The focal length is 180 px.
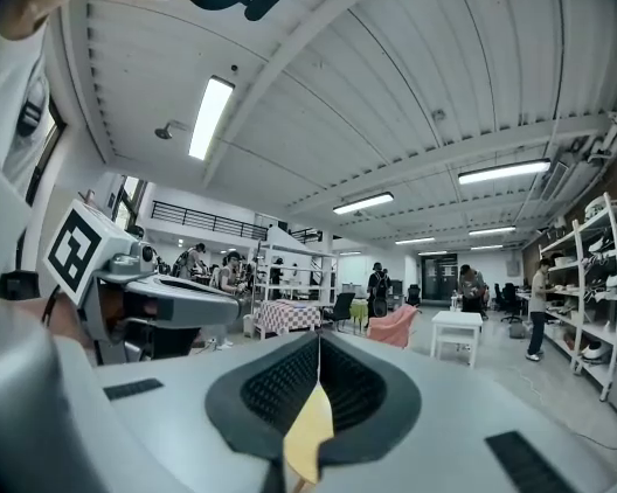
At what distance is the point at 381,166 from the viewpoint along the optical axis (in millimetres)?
2329

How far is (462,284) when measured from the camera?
251.9 centimetres

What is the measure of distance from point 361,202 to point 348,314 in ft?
7.541

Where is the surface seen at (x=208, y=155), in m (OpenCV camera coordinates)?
(-1.528, -1.360, 2.330)

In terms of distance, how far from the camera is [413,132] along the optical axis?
1603mm

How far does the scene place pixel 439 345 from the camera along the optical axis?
215.4cm

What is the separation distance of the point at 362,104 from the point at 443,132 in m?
1.011

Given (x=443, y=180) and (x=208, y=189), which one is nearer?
(x=443, y=180)

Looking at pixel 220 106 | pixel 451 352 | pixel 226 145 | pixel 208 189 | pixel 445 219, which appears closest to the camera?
pixel 220 106

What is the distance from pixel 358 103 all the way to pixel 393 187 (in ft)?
6.042

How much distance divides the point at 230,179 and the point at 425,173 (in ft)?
11.149

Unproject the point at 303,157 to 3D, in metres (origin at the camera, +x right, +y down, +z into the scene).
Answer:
(-0.088, -1.283, 2.373)

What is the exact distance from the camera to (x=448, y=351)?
230.0 cm

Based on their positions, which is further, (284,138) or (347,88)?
(284,138)

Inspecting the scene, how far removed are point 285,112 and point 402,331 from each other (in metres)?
3.105

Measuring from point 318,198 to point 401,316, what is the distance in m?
2.593

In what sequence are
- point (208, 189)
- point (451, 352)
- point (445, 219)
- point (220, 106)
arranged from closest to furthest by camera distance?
point (220, 106)
point (451, 352)
point (208, 189)
point (445, 219)

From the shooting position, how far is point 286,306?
2538mm

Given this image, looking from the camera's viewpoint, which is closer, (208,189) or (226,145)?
(226,145)

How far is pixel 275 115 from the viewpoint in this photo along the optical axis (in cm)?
165.1

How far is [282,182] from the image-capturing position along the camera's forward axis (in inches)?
123.61

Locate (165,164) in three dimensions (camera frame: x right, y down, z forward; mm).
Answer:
(-2487, -1402, 2440)

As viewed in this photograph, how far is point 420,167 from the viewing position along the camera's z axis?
1892 millimetres
